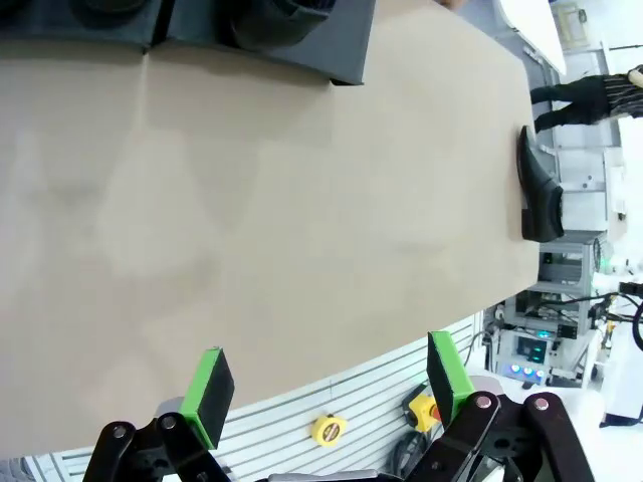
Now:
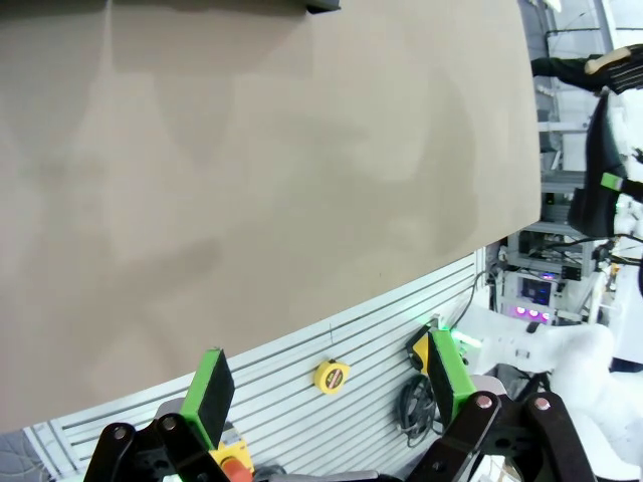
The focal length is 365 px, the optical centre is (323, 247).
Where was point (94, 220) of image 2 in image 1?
[120, 269]
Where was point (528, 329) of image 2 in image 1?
[522, 387]
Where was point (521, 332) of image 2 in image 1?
[515, 389]
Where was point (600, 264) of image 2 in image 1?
[596, 322]
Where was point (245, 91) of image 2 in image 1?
[269, 158]
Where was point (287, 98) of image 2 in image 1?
[308, 167]
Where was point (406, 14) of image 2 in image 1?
[421, 85]
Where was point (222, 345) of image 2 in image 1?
hidden
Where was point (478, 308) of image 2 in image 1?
[474, 368]
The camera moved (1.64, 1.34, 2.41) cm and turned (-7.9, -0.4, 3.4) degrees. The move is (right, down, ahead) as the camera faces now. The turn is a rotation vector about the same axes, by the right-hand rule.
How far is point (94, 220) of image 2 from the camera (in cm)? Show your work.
In image 1: (120, 269)
Lens distortion: too large to triangulate
Estimated depth ≈ 27.3 cm
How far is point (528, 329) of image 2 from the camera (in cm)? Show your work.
In image 1: (522, 387)
Lens distortion: too large to triangulate
Estimated depth ≈ 73.1 cm
